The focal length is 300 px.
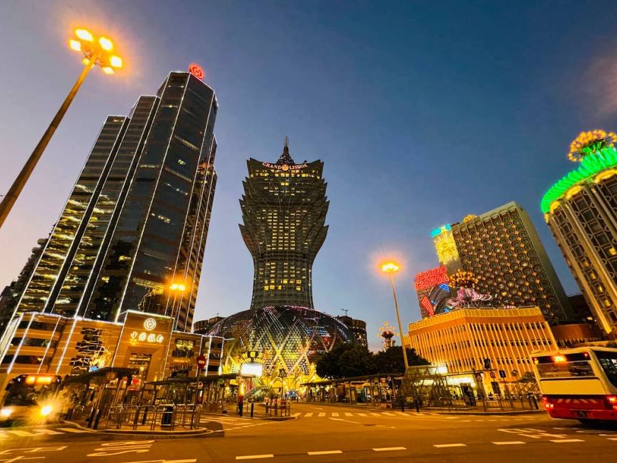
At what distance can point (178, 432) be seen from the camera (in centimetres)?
1364

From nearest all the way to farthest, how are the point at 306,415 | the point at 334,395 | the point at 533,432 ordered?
1. the point at 533,432
2. the point at 306,415
3. the point at 334,395

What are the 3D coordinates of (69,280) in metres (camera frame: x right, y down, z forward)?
(-62.99, 12.96, 77.68)

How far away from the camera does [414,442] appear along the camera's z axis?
1013 centimetres

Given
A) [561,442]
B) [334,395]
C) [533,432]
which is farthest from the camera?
[334,395]

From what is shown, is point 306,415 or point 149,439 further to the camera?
point 306,415

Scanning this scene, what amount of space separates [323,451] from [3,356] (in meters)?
71.0

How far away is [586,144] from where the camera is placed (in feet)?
242

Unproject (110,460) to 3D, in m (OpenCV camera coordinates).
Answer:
(-5.35, 6.17, 7.95)

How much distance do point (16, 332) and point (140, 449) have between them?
66.1 m

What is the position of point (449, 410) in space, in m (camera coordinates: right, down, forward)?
(11.90, 15.20, 25.50)

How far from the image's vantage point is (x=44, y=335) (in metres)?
55.6

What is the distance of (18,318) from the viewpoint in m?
56.4

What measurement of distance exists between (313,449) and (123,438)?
9.02 metres

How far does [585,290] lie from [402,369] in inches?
2177

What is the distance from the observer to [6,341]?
56103 millimetres

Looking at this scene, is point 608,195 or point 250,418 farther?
point 608,195

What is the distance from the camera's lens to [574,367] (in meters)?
13.0

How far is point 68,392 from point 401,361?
48.4m

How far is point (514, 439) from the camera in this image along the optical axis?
10197 millimetres

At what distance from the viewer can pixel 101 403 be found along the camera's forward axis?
16947 millimetres

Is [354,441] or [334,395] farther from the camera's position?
[334,395]

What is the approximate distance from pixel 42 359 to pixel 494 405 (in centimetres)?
7277
